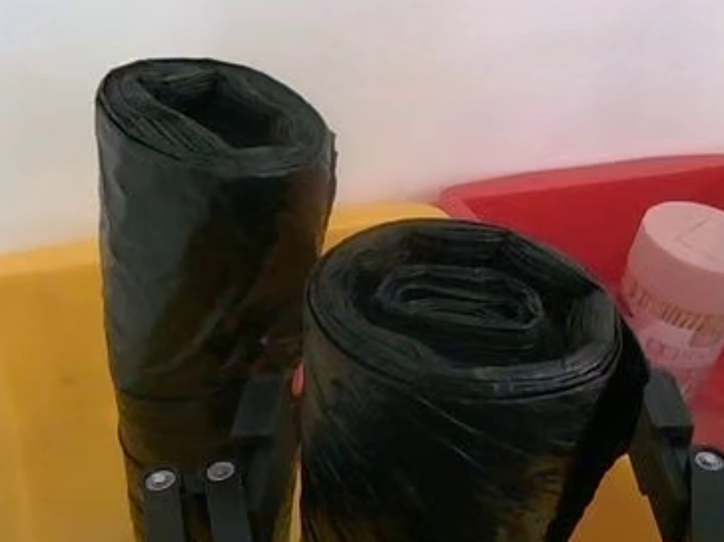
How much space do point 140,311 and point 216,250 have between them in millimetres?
29

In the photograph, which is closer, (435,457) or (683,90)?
(435,457)

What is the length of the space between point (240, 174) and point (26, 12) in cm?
12.0

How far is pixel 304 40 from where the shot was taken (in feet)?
0.912

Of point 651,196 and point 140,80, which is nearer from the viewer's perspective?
point 140,80

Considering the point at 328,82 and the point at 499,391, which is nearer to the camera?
the point at 499,391

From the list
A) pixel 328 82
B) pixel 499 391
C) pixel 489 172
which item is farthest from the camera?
pixel 489 172

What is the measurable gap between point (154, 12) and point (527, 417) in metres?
0.185

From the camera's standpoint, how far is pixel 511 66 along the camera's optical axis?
0.321m

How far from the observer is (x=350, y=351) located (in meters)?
0.136

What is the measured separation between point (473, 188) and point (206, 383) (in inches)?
7.45

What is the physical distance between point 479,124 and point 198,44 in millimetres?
123

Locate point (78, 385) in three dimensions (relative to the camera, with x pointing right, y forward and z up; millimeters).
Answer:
(-106, 303, -43)

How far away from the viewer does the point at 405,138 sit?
12.59 inches

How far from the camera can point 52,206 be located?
0.280 meters

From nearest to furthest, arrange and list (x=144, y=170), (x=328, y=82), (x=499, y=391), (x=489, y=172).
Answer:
(x=499, y=391), (x=144, y=170), (x=328, y=82), (x=489, y=172)

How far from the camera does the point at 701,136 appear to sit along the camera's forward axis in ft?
1.303

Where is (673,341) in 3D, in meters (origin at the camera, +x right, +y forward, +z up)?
(0.132, 0.320, -0.030)

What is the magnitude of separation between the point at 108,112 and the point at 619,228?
0.934ft

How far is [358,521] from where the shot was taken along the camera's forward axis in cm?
14.6

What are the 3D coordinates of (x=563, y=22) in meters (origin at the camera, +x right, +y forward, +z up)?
(0.082, 0.321, 0.101)

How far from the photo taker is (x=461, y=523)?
139 millimetres

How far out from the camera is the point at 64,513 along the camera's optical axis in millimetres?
276
